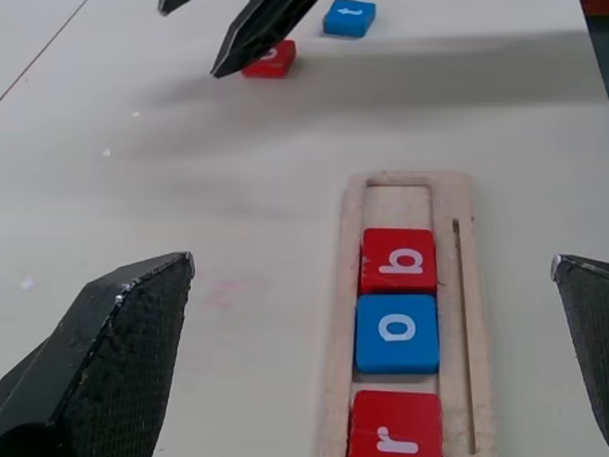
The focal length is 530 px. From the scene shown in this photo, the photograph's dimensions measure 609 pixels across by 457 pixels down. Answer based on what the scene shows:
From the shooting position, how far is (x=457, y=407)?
17.9cm

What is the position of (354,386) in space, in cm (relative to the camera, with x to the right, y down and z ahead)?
(1.8, 5.8, 19.1)

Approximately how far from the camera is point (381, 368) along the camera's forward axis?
19.2 cm

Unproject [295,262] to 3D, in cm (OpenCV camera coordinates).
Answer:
(-0.4, 1.5, 22.6)

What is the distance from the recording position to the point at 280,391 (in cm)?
18.8

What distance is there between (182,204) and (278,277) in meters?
0.066

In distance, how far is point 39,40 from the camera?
0.371 metres

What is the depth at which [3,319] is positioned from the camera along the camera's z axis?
8.66 inches

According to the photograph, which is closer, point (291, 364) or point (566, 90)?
point (291, 364)

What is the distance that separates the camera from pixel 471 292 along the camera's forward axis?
20.8cm

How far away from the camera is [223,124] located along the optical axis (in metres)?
0.292

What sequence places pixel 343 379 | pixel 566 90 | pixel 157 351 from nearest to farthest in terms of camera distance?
pixel 157 351 < pixel 343 379 < pixel 566 90

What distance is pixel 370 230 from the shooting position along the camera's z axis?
0.229m

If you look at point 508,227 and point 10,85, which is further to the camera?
point 10,85

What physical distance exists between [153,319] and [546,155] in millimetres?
236

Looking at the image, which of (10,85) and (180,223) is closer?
(180,223)

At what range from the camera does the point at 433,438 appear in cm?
17.0

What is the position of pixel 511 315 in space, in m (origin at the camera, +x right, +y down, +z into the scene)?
(0.082, 0.034, 0.203)

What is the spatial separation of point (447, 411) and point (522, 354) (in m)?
0.039

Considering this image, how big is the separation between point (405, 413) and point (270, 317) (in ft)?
0.209

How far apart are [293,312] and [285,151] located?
9.9 centimetres

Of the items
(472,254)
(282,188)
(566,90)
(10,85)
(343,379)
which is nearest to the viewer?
(343,379)

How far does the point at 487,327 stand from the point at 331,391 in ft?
0.217
